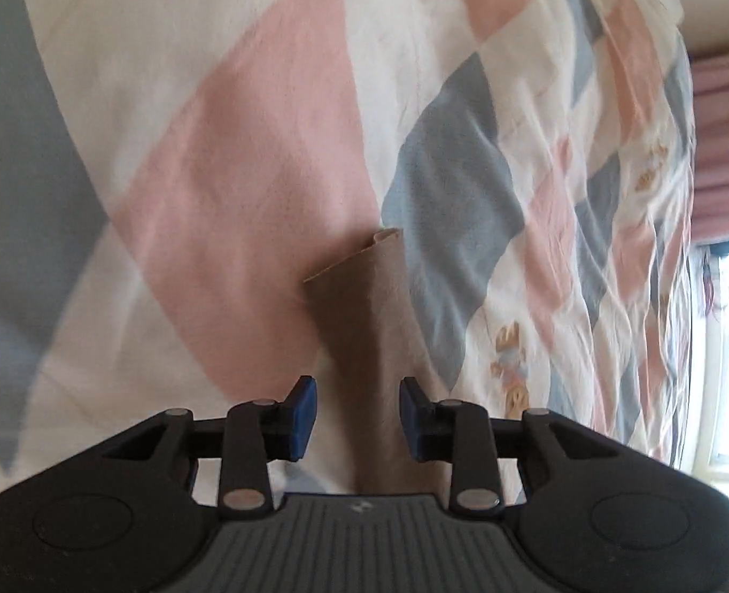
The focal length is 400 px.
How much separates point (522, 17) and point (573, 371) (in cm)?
32.9

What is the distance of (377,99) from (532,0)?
16.6cm

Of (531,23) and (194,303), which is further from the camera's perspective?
(531,23)

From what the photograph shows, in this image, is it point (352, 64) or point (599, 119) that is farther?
point (599, 119)

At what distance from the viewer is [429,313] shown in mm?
260

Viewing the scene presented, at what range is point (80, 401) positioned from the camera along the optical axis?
123mm

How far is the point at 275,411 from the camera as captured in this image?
103 mm

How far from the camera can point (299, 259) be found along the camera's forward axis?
18.4 cm

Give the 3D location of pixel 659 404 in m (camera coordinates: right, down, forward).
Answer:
(0.567, 0.209, 0.596)

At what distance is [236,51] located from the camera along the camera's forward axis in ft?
0.406

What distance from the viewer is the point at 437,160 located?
0.241 meters

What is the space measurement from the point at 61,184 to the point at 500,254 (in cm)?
27.8

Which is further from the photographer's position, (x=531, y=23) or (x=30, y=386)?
(x=531, y=23)

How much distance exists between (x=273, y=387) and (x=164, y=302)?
64 millimetres

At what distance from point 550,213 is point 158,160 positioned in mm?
313

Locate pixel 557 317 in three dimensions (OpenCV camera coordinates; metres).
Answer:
(0.187, 0.021, 0.357)

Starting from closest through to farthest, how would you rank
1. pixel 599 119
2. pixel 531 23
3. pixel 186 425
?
pixel 186 425 → pixel 531 23 → pixel 599 119

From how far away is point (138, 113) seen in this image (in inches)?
4.49

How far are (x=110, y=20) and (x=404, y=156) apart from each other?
17.6 cm

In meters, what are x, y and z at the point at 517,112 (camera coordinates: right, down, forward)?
(0.111, -0.133, 0.254)

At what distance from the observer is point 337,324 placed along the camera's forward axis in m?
0.192

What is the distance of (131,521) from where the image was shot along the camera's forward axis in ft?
0.164

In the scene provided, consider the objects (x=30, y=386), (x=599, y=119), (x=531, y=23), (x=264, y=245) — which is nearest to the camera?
(x=30, y=386)
